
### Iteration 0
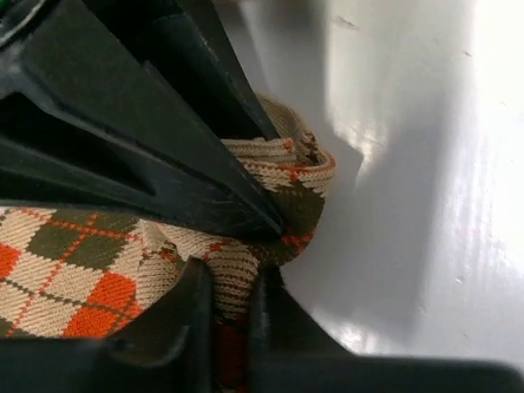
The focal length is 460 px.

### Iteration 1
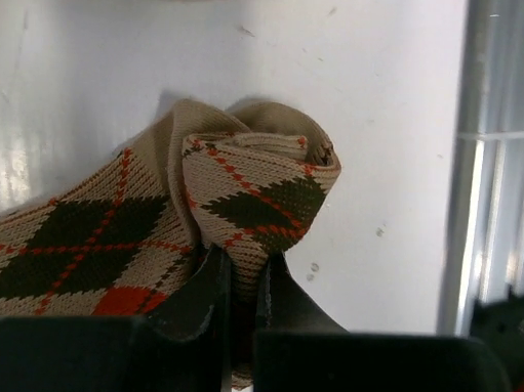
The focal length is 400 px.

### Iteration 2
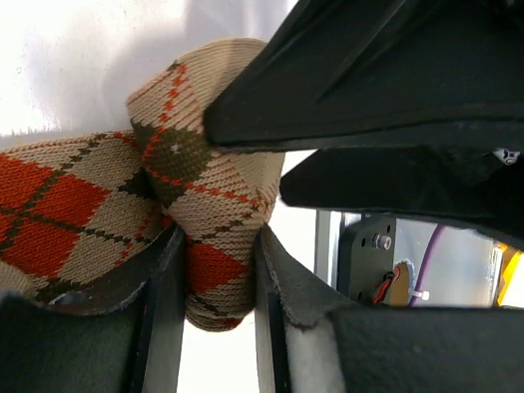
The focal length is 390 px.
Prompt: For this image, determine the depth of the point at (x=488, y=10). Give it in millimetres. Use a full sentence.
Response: Along the camera's viewing axis, the point at (x=488, y=10) is 89 millimetres out.

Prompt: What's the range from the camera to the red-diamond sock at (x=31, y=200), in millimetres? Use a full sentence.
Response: The picture puts the red-diamond sock at (x=31, y=200) at a depth of 107 millimetres.

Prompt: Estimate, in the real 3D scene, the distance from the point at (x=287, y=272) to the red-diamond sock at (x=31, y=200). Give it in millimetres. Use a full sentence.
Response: The real-world distance between the point at (x=287, y=272) and the red-diamond sock at (x=31, y=200) is approximately 74 millimetres.

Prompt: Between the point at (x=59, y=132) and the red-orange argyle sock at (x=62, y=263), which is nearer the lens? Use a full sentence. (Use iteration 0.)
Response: The nearer to the camera, of the red-orange argyle sock at (x=62, y=263) and the point at (x=59, y=132), is the point at (x=59, y=132).

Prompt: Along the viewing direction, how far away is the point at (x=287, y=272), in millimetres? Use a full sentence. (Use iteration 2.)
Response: Relative to the camera, the point at (x=287, y=272) sits at a depth of 94 millimetres.

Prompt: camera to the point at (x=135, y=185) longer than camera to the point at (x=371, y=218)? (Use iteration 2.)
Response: nope

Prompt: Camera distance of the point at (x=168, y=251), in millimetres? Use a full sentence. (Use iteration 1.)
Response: Seen from the camera, the point at (x=168, y=251) lies at a depth of 148 millimetres.

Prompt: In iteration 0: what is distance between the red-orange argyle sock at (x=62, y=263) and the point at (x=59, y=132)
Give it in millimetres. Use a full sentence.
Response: Measured point to point, the red-orange argyle sock at (x=62, y=263) and the point at (x=59, y=132) are 113 millimetres apart.

